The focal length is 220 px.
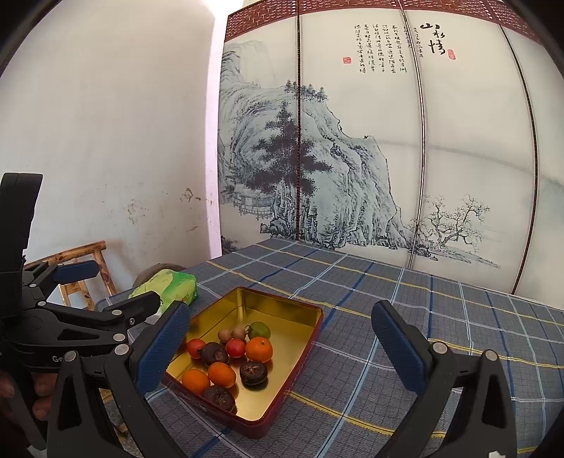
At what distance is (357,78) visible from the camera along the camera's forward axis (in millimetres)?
630

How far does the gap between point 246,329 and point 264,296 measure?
7.3 cm

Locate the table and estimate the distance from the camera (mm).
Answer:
(440, 317), 362 mm

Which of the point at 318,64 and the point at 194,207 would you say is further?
the point at 194,207

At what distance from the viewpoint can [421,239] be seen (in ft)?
2.230

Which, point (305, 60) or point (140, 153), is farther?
point (140, 153)

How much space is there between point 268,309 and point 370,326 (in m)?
0.201

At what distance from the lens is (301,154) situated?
843 millimetres

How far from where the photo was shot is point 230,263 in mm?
640

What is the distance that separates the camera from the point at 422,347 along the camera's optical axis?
0.214 ft

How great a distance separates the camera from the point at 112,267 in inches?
31.60

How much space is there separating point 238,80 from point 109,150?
71.8 centimetres

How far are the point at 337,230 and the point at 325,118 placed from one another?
18.09 inches

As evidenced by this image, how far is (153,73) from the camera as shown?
0.706 m

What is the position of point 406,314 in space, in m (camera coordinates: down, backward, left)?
(0.163, -0.391, -0.273)

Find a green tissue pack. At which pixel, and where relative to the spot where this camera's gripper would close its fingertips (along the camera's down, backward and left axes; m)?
(165, 285), offset (0.054, -0.241, 0.224)

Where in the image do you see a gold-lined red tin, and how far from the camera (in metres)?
(282, 310), 0.391 metres

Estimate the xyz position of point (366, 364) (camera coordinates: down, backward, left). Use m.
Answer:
(0.195, -0.278, -0.133)

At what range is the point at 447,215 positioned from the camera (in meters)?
0.599

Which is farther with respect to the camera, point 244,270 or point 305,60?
point 305,60
